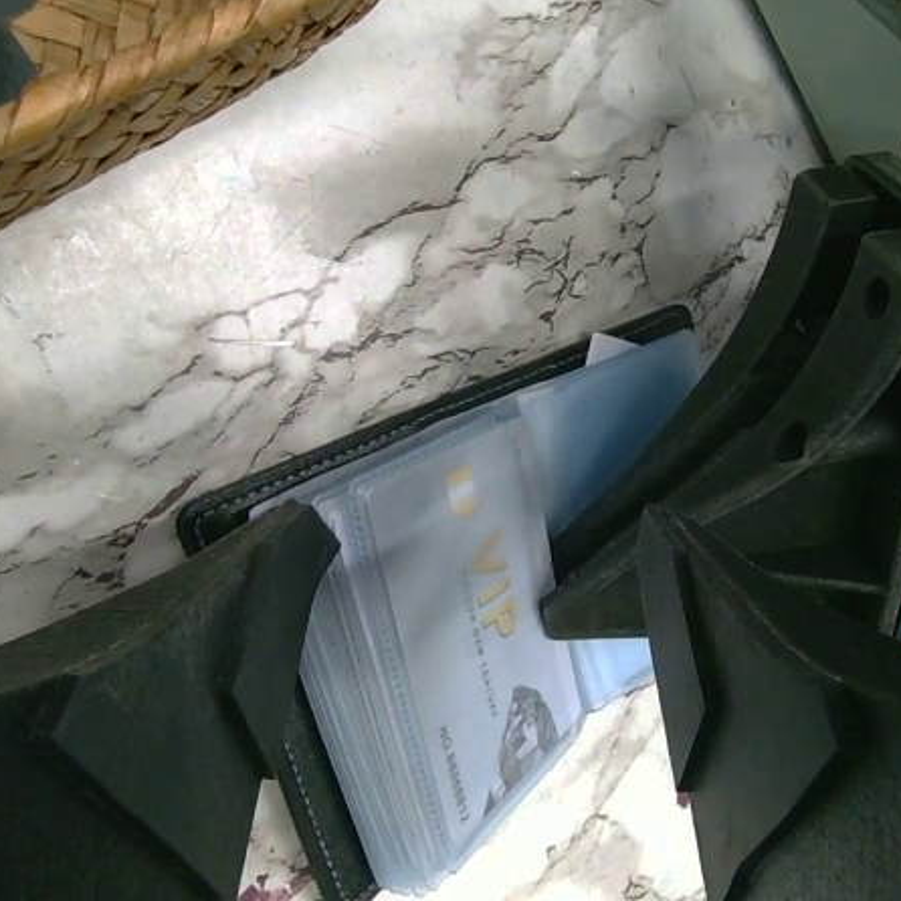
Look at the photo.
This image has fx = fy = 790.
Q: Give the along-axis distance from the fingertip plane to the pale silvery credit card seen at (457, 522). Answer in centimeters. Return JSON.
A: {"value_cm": 1.7}
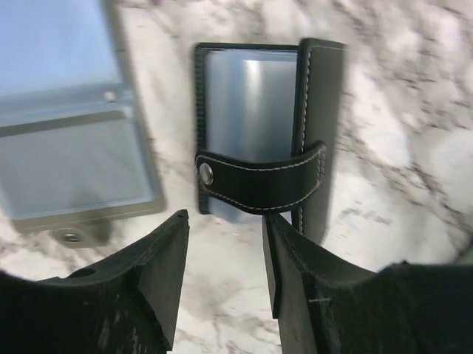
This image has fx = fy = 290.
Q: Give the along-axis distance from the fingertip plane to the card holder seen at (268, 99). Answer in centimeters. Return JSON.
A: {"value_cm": 4.4}
